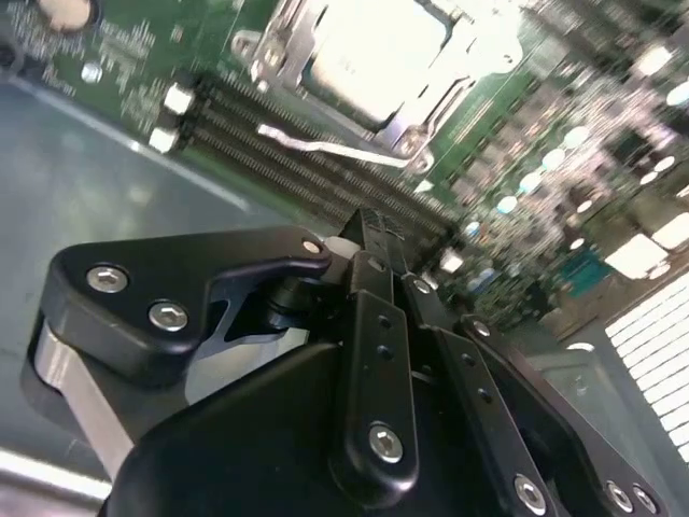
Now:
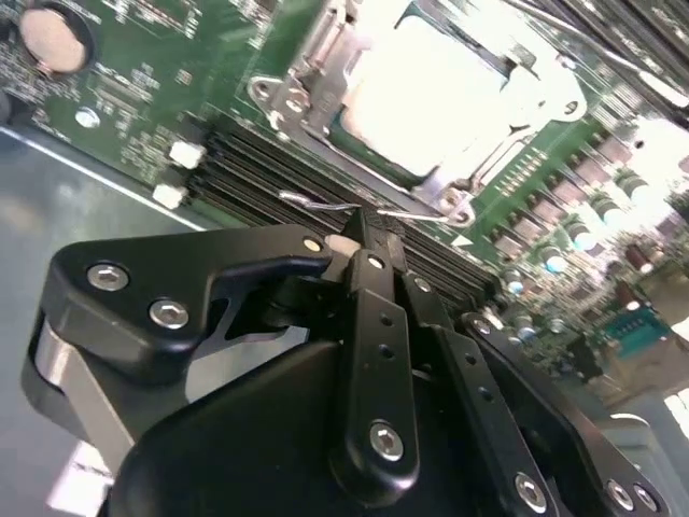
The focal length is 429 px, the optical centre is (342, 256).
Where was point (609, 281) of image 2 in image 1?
[557, 224]
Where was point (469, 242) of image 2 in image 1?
[430, 188]
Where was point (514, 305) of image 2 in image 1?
[474, 250]
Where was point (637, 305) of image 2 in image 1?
[581, 242]
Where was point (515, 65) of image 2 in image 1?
[456, 20]
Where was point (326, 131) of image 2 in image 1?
[299, 82]
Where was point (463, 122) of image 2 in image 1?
[415, 71]
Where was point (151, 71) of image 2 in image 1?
[147, 30]
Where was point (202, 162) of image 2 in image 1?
[192, 108]
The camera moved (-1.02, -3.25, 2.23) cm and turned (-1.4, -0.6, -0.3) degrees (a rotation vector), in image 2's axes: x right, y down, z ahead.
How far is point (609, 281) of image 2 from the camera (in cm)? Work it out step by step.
Same point in image 1: (557, 224)
Lens distortion: small
Without the rotation = (557, 224) rotated by (1.4, 0.6, 0.3) degrees = (563, 214)
Parallax in y = 214 − 281 = -67 px
Pixels from centre = 214 − 256 = -42 px
Depth = (focal length × move down − pixels from centre × move ahead) / parallax = (429 × (-3.25) − (-42) × 2.23) / (-67) = (-1394.25 − (-93.66)) / (-67) = -1300.59 / (-67) = 19.4 cm
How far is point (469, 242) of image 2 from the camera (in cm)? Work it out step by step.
Same point in image 1: (430, 188)
Lens distortion: small
Without the rotation = (430, 188) rotated by (1.4, 0.6, 0.3) degrees = (435, 178)
Parallax in y = 178 − 242 = -64 px
Pixels from centre = 178 − 256 = -78 px
Depth = (focal length × move down − pixels from centre × move ahead) / parallax = (429 × (-3.25) − (-78) × 2.23) / (-64) = (-1394.25 − (-173.94)) / (-64) = -1220.31 / (-64) = 19.1 cm
